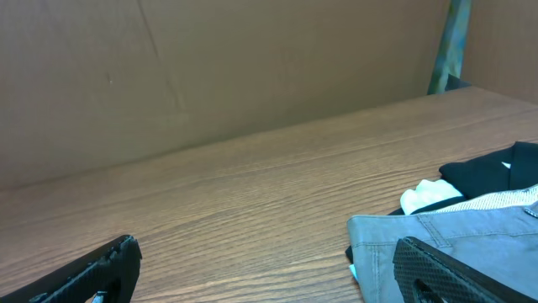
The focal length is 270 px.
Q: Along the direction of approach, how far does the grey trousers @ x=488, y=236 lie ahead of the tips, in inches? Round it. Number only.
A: 5
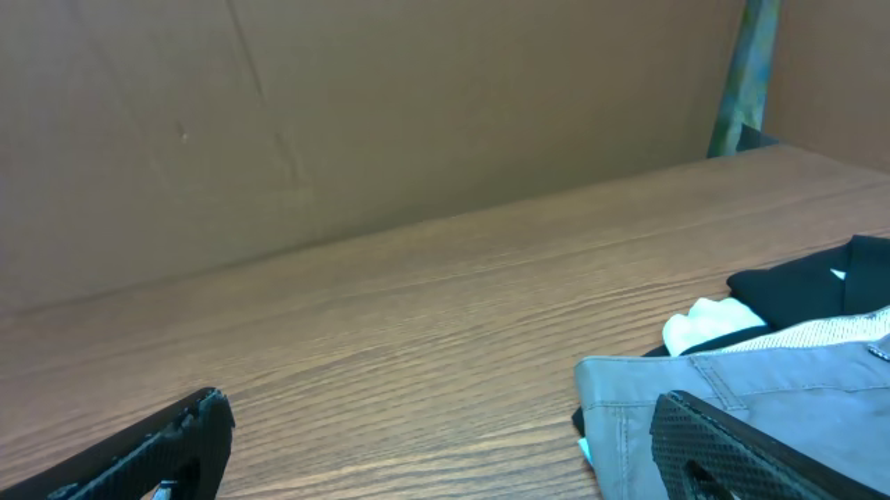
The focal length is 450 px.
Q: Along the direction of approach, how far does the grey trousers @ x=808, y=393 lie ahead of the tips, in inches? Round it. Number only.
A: 5
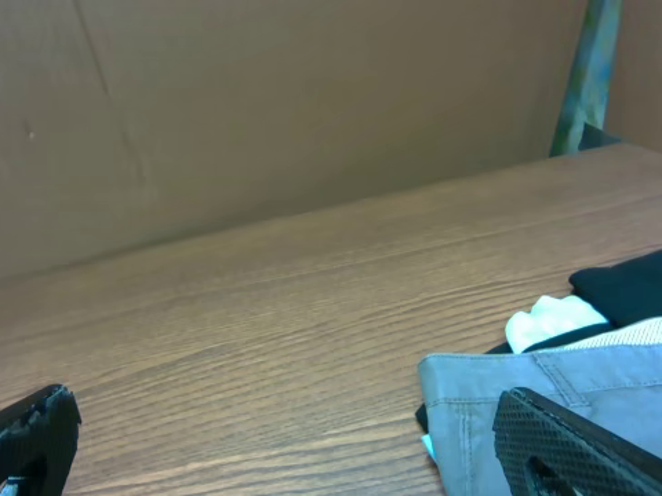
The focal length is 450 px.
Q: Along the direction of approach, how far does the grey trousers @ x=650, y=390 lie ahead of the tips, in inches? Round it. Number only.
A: 5
